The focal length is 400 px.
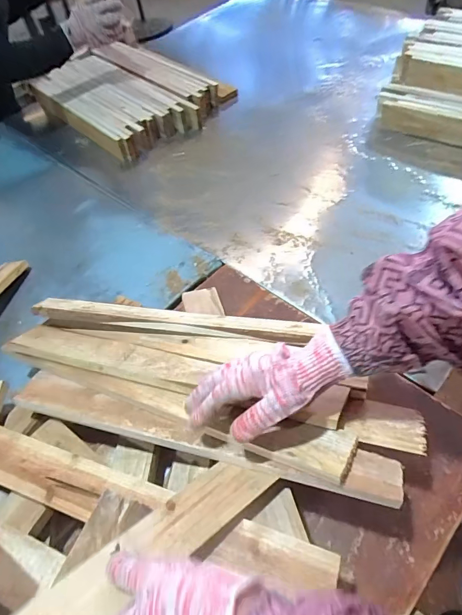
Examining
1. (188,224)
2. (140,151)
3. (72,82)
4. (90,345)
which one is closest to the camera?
(90,345)

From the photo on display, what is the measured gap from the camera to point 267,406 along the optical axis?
1.299ft

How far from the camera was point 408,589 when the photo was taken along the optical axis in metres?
0.44

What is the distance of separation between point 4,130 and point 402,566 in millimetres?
1399

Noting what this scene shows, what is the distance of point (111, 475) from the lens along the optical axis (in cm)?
46.8

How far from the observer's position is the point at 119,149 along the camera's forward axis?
3.264 feet

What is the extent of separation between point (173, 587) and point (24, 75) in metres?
1.30

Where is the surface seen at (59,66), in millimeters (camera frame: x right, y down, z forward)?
(-504, -708, 1181)

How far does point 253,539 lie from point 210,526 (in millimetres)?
47

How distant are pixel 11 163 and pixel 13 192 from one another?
0.353 ft

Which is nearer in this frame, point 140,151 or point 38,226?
point 38,226

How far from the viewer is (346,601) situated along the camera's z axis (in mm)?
282

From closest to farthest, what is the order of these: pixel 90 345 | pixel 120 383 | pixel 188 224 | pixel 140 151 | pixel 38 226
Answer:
pixel 120 383 < pixel 90 345 < pixel 188 224 < pixel 38 226 < pixel 140 151

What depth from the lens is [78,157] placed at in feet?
3.40

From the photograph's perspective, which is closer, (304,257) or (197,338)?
(197,338)

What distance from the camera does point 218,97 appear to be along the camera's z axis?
3.738 feet

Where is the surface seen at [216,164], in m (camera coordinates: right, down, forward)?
(-0.035, -0.350, 0.984)

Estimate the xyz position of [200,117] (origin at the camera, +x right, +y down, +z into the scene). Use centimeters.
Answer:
(-8.3, -51.6, 109.1)

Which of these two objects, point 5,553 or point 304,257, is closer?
point 5,553

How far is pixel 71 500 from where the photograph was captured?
0.45 m

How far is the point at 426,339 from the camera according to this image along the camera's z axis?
0.36 metres

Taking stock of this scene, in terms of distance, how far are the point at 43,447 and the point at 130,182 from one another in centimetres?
63.0

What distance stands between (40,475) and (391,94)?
3.490 feet
